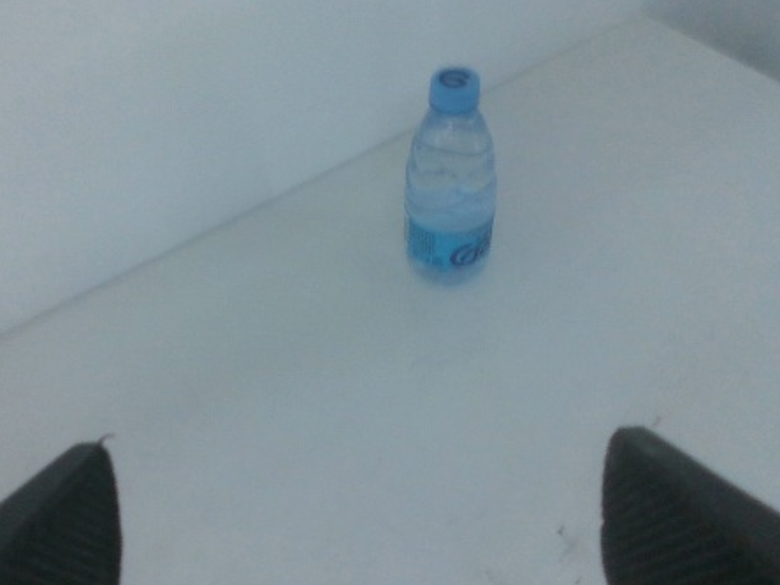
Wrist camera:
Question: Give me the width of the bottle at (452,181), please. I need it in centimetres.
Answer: Probably around 6.0 centimetres.

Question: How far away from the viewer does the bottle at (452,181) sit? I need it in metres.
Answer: The bottle at (452,181) sits about 0.532 metres away.

